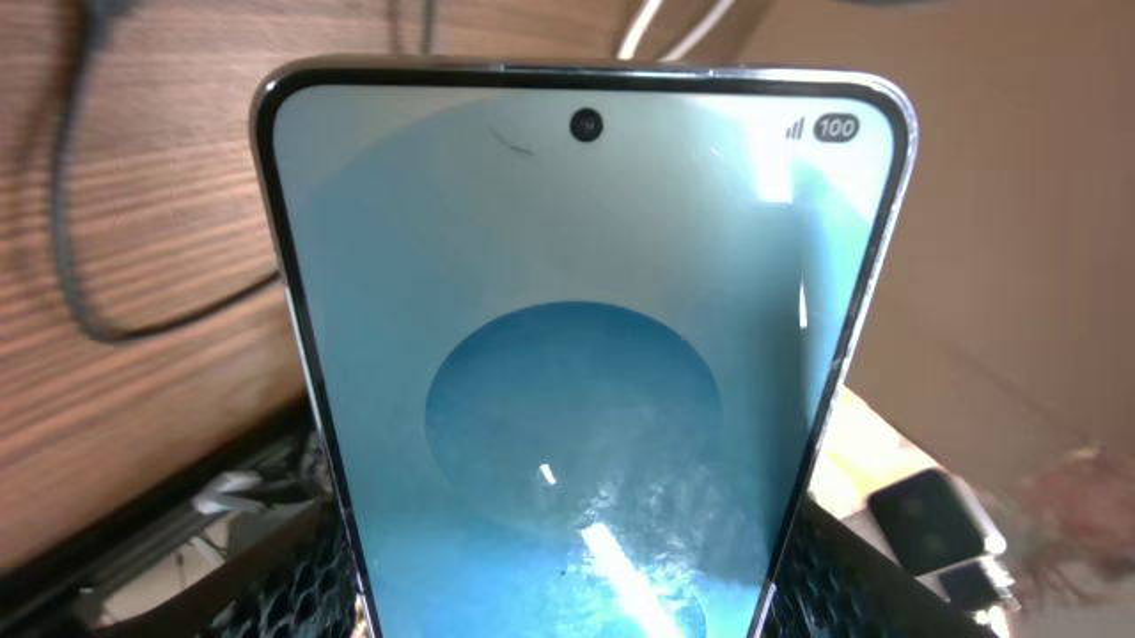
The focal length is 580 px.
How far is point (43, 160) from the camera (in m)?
0.159
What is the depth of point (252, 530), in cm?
37.3
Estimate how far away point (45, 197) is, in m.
0.166
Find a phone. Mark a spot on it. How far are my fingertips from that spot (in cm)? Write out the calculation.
Where the fingertips would meet: at (562, 523), depth ≈ 9.5 cm
Phone: at (580, 238), depth ≈ 6.5 cm
Ahead = object depth − fingertip depth = 6.5 − 9.5 = -3.0 cm
Right of the fingertips ≈ 0.2 cm
Down from the fingertips ≈ -4.3 cm
Total distance = √(ahead² + right² + down²) = √((-3.0)² + 0.2² + (-4.3)²) = 5.2 cm
